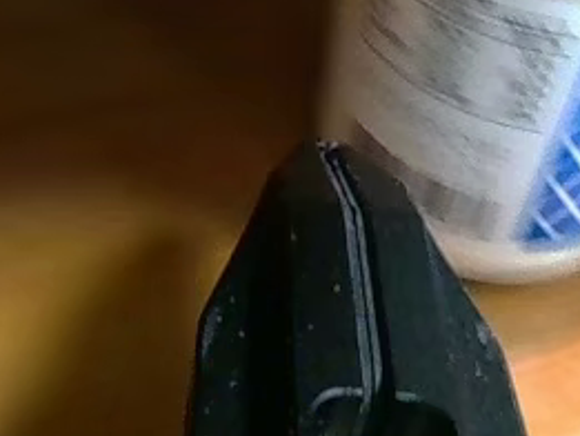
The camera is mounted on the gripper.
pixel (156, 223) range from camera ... 15.5 cm
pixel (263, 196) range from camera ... 9.5 cm
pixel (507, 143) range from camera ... 12.0 cm
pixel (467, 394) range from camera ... 7.4 cm
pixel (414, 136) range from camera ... 12.4 cm
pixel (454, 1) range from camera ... 10.5 cm
